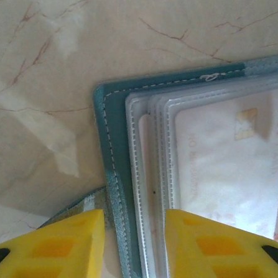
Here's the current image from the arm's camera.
Operator: hmm, the pale pinkish credit card located at (235, 160)... left of my hand or right?
Robot: Confirmed: right.
Operator: what's the forward distance to the pale pinkish credit card located at (235, 160) from the fingertips along the approach axis
(Unit: metres)
Robot: Something like 0.012 metres.
Operator: According to the camera on the gripper, do we move up or down to point at the pale pinkish credit card located at (235, 160)?
Robot: Go up.
